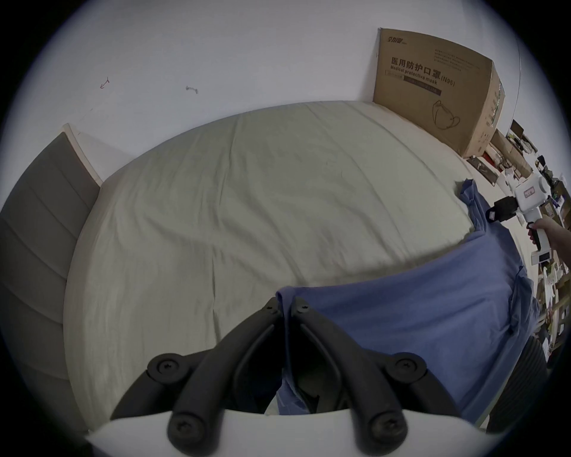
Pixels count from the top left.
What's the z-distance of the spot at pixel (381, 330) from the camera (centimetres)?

It's about 13.4 cm away.

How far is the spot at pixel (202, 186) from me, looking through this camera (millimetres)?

About 304 mm from the camera.

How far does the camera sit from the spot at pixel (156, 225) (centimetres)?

25.6 cm from the camera.

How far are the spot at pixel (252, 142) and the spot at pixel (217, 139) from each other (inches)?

Roughly 5.3 in.

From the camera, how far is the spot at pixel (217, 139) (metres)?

0.435 m.

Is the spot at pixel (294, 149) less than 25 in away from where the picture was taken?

Yes.

